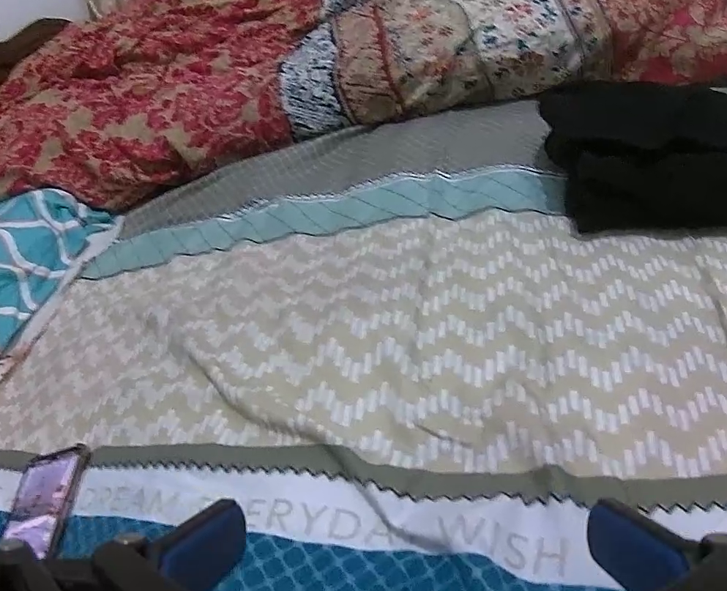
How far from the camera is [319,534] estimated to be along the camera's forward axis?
0.832 feet

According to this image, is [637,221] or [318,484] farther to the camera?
[637,221]

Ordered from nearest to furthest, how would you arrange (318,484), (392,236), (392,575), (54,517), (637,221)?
(392,575)
(318,484)
(54,517)
(637,221)
(392,236)

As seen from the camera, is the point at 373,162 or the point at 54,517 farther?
the point at 373,162

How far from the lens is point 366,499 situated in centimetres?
26.9

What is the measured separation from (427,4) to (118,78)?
551 millimetres

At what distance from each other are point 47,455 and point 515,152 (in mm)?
527

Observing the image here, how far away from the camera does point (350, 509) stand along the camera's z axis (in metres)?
0.265

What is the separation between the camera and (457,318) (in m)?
0.363

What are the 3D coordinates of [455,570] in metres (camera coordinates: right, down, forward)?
(0.039, 0.120, 0.215)

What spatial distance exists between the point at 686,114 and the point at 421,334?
1.001 ft

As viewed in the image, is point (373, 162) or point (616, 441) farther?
point (373, 162)

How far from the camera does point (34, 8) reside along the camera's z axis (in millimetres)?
1062

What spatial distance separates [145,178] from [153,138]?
0.202 ft

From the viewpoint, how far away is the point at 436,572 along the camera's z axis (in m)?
0.218

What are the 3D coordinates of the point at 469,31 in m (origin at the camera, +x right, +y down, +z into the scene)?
(0.125, -0.344, 0.636)

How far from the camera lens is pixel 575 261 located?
1.264 feet

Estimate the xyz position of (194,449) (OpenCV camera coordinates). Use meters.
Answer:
(-0.109, 0.094, 0.327)

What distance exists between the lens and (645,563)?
9.3 centimetres

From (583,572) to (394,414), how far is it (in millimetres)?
142

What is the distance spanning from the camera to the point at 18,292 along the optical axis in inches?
24.22

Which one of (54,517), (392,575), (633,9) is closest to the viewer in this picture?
(392,575)

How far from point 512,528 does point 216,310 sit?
1.000 feet
